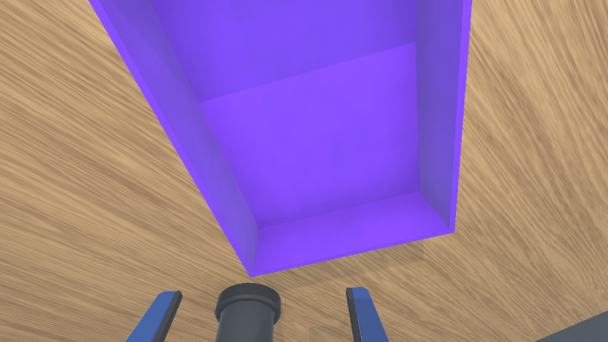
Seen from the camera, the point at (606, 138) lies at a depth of 0.260 metres.
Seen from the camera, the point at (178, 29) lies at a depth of 0.187 metres.
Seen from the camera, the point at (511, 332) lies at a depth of 0.460 metres.
